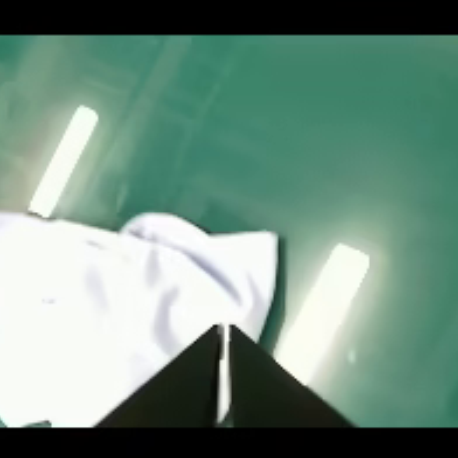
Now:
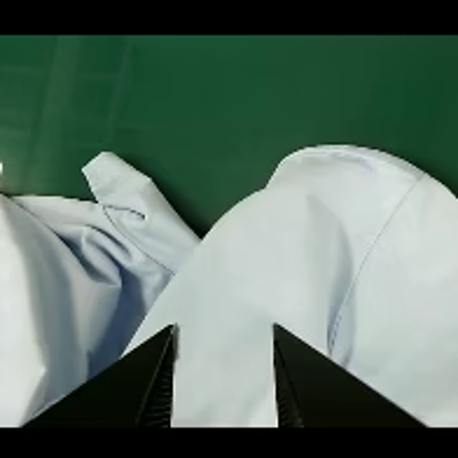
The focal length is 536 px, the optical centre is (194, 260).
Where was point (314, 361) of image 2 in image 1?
on the gripper
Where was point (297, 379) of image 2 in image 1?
on the gripper
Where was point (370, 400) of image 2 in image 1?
on the gripper
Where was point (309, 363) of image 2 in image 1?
on the gripper
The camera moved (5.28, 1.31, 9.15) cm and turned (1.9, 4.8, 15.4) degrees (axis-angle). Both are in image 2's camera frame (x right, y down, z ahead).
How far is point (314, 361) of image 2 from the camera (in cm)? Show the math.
Match in image 1: it moves with the camera, so can't triangulate
Depth by eye: about 14.0 cm
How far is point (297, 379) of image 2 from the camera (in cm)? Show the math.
Match in image 1: it moves with the camera, so can't triangulate
Depth by eye: about 14.3 cm
